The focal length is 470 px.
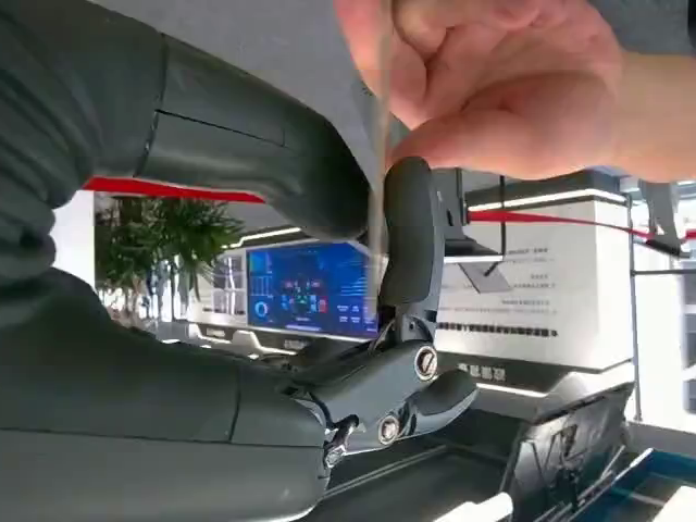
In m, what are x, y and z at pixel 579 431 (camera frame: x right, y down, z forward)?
(1.487, 1.096, 2.913)

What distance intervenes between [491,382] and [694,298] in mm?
2560

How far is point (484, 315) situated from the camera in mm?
6027

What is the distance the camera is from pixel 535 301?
549.8cm

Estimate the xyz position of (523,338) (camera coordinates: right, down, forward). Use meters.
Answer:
(2.152, 0.952, 5.617)

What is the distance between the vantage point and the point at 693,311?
203.06 inches

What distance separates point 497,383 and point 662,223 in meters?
3.346

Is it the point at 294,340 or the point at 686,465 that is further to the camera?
the point at 294,340

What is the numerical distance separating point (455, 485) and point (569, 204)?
328.4cm

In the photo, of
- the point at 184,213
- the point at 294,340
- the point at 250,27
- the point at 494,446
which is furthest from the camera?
the point at 294,340

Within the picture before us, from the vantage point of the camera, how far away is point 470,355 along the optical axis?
620.2cm

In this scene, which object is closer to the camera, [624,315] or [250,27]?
[250,27]

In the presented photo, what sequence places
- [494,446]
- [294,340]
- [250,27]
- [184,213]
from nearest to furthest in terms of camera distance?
[250,27], [184,213], [494,446], [294,340]

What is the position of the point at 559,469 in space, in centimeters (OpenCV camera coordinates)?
(134.5, 132.5, 288.3)

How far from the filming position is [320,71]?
8.211ft

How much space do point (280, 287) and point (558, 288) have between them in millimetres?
5749

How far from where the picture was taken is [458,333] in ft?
20.832

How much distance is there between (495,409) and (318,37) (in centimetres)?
515.6

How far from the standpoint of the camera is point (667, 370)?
531.6 cm

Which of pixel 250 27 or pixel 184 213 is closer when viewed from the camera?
pixel 250 27

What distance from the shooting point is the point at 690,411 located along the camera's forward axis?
5110mm

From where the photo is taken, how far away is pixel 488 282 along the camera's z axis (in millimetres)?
2425

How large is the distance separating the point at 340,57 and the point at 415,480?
4049mm
